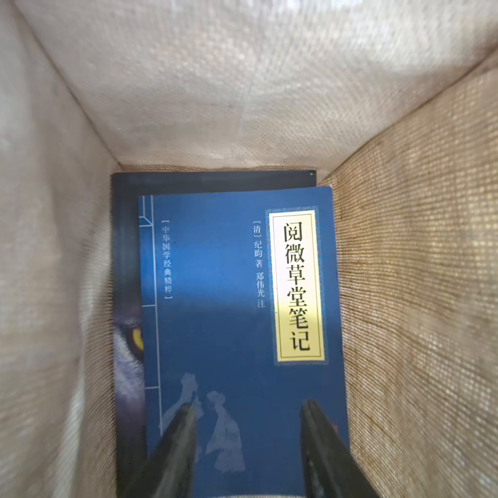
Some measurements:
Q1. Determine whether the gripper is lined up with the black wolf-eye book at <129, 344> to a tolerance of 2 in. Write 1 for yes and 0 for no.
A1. 0

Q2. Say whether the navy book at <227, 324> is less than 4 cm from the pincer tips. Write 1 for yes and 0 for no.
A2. 0

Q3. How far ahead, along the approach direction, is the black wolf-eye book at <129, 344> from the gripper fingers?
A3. 7.7 cm.

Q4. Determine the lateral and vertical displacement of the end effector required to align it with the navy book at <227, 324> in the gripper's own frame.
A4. Left 1.4 cm, down 3.2 cm.

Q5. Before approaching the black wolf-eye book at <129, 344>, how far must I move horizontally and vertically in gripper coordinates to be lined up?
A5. Left 7.9 cm, down 4.5 cm.

